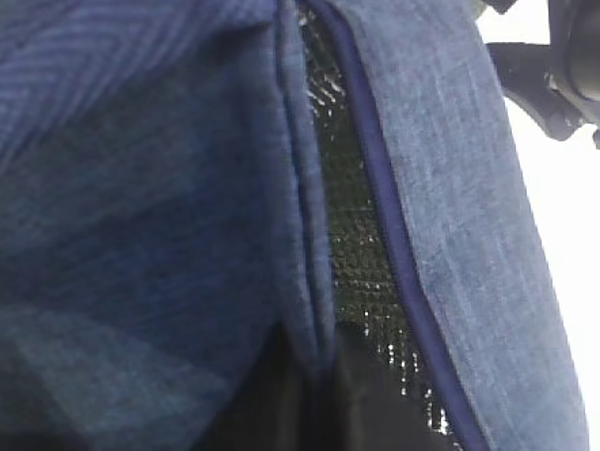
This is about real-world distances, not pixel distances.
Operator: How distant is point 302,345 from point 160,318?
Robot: 2.3 cm
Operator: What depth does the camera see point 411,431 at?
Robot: 8.3 cm
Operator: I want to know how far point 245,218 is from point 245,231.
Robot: 0.2 cm
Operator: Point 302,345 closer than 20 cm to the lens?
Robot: yes
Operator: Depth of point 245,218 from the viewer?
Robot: 10.2 cm
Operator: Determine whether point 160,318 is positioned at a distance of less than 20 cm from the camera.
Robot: yes
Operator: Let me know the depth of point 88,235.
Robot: 9.8 cm
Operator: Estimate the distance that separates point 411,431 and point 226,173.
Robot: 4.5 cm
